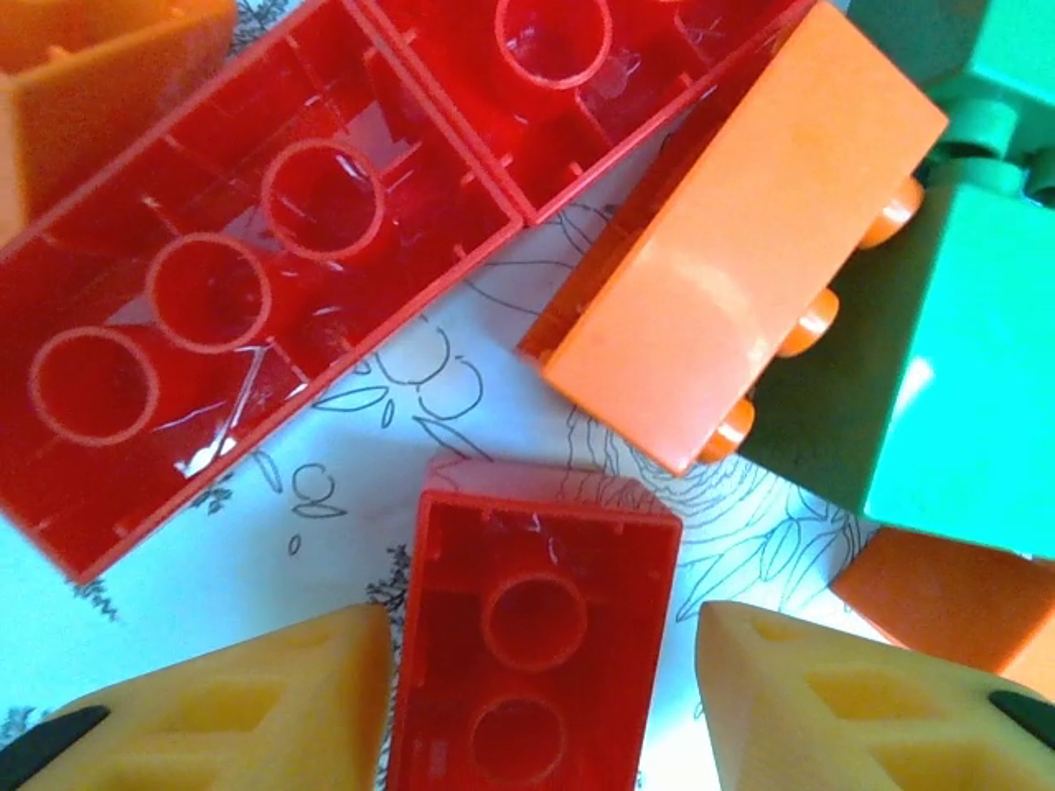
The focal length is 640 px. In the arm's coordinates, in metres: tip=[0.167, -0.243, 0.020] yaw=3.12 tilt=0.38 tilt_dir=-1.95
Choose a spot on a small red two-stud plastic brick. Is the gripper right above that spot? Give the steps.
Small red two-stud plastic brick: pixel (531, 635)
Spot straight below the gripper: (545, 631)
Error right in the picture ≈ -0.004 m
Error up in the picture ≈ 0.006 m
Picture right, in the arm's axes = (cos(yaw), sin(yaw)) = (cos(3.12), sin(3.12)) = (-1.000, 0.022)
Picture up, in the arm's axes = (-sin(yaw), cos(yaw)) = (-0.022, -1.000)
Move = error right × picture right + error up × picture up = -0.004 × (-1.000, 0.022) + 0.006 × (-0.022, -1.000) = (0.004, -0.006) m
Target = tip + move = (0.167, -0.243) + (0.004, -0.006) = (0.171, -0.249) m
Length of the move = √(0.004² + (-0.006)²) = 0.007 m
Lined up (within 0.02 m)? 0.007 < 0.02, so yes
